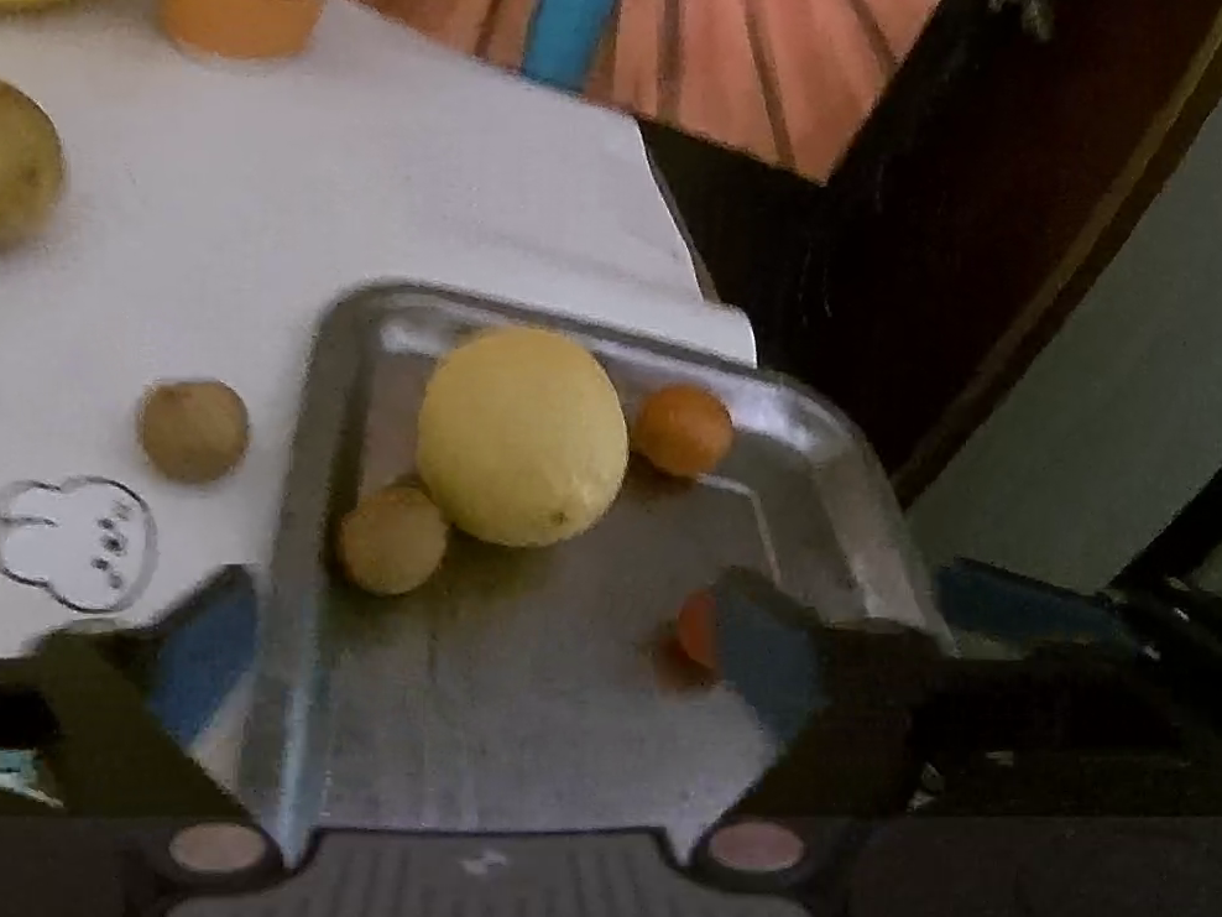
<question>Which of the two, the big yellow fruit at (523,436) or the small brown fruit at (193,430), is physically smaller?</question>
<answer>small brown fruit</answer>
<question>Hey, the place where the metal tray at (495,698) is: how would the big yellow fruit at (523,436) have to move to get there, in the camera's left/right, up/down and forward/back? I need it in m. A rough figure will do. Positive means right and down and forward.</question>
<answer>[-0.01, 0.06, -0.01]</answer>
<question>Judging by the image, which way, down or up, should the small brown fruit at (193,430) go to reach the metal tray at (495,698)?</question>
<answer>down</answer>
